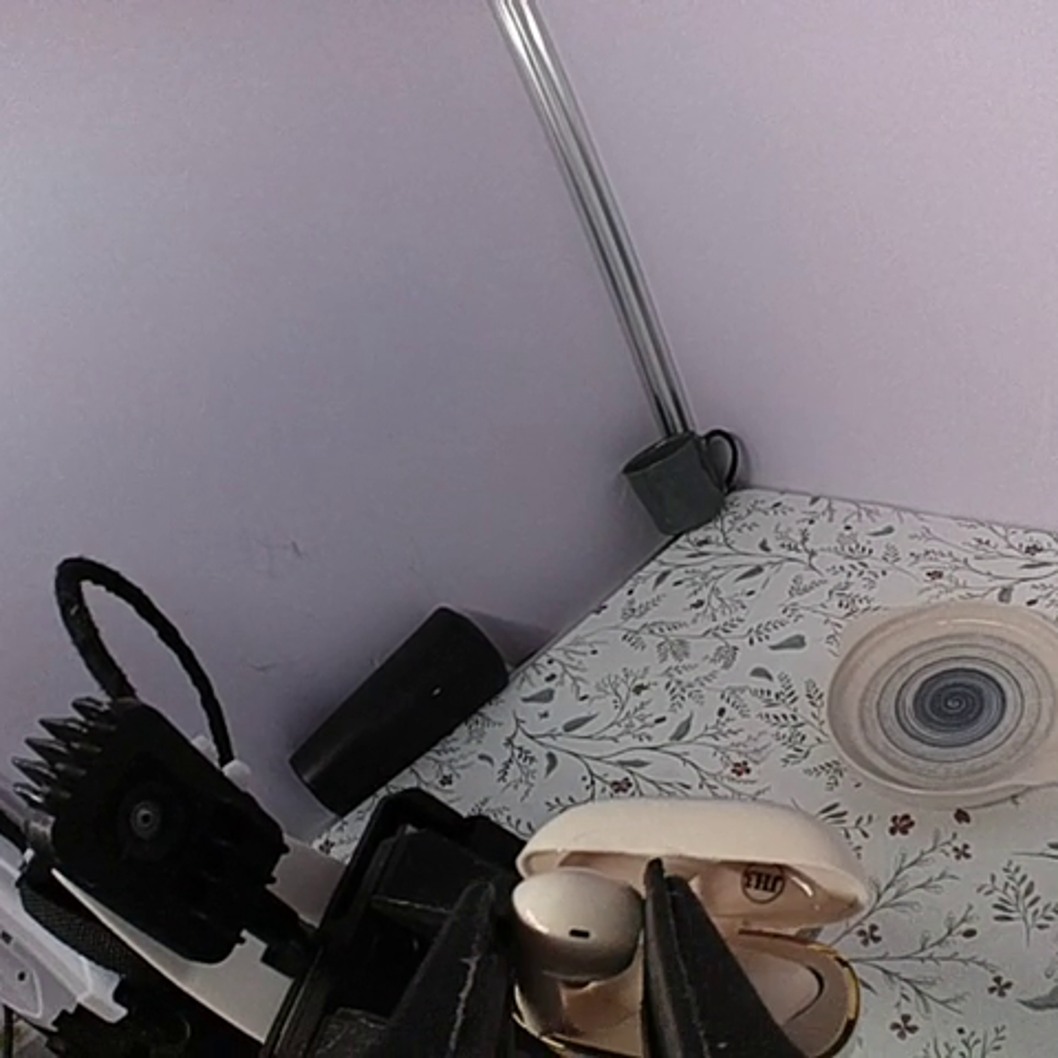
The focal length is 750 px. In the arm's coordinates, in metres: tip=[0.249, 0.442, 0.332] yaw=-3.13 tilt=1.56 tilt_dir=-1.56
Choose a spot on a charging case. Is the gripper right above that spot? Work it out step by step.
Charging case: at (774, 876)
Spot straight below the gripper: (574, 909)
Error right in the picture ≈ 0.027 m
Error up in the picture ≈ 0.003 m
Picture right, in the arm's axes = (cos(yaw), sin(yaw)) = (cos(-3.13), sin(-3.13)) = (-1.000, -0.012)
Picture up, in the arm's axes = (-sin(yaw), cos(yaw)) = (0.012, -1.000)
Move = error right × picture right + error up × picture up = 0.027 × (-1.000, -0.012) + 0.003 × (0.012, -1.000) = (-0.027, -0.003) m
Goal = tip + move = (0.249, 0.442) + (-0.027, -0.003) = (0.222, 0.439) m
Length of the move = √((-0.027)² + (-0.003)²) = 0.027 m
Lined up (within 0.02 m)? 0.027 ≥ 0.02, so no
